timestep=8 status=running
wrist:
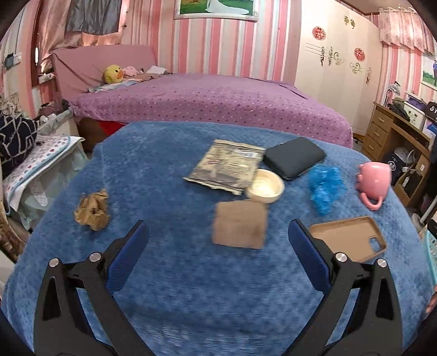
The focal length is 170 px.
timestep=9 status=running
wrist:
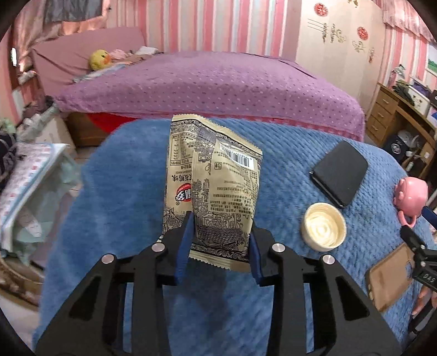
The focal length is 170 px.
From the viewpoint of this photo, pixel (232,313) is 0.12 m away.
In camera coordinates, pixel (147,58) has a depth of 1.49 m.
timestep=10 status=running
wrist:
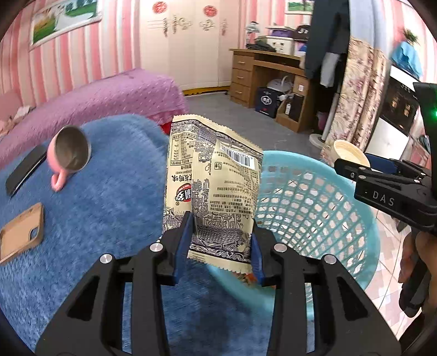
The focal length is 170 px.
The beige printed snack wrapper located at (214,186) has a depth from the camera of 0.10 m.
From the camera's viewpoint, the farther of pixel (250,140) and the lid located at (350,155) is pixel (250,140).
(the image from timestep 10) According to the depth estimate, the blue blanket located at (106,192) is 0.19 m from the camera.
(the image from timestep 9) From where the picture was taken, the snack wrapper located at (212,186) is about 0.10 m away.
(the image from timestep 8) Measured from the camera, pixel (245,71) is 2.38 m away.
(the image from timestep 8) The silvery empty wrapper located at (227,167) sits 0.26 m from the camera.
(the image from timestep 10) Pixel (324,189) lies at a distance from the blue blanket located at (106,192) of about 0.34 m.
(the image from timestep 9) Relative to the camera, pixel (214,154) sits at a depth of 0.10 m.
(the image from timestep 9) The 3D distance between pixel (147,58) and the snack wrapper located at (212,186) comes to 2.12 m.
